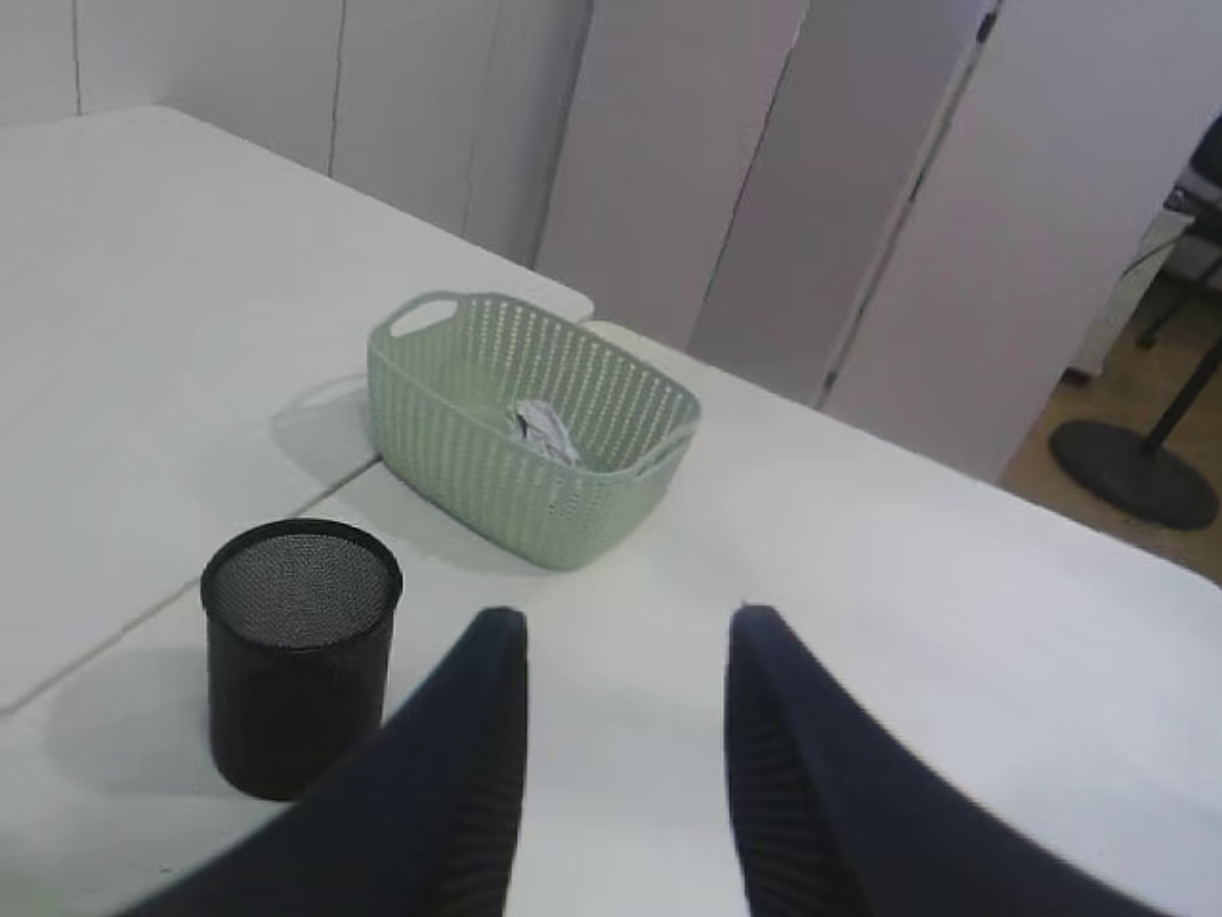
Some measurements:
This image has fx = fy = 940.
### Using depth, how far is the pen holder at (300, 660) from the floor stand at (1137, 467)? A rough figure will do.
235 cm.

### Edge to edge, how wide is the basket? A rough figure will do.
22 cm.

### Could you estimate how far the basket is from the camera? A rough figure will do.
55 cm.

